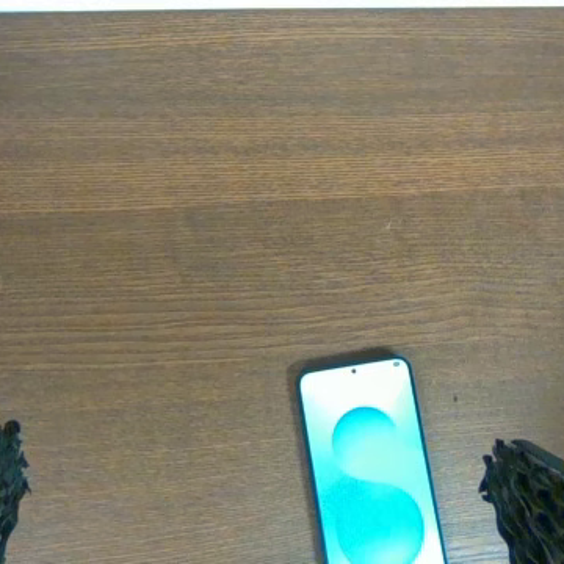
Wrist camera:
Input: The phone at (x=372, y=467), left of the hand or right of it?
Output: Right
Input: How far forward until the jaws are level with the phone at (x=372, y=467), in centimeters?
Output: 16.6cm
